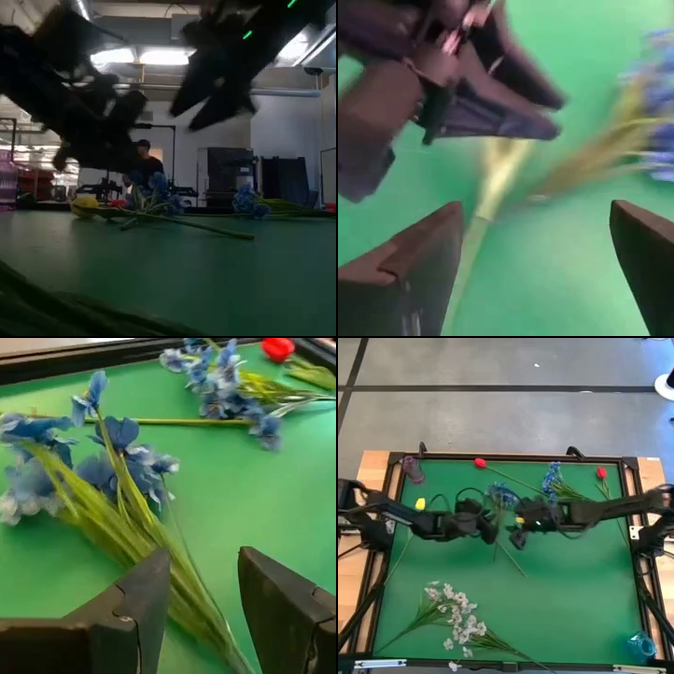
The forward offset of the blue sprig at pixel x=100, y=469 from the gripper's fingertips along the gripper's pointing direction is 8.7 centimeters.
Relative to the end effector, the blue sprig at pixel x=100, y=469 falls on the left.
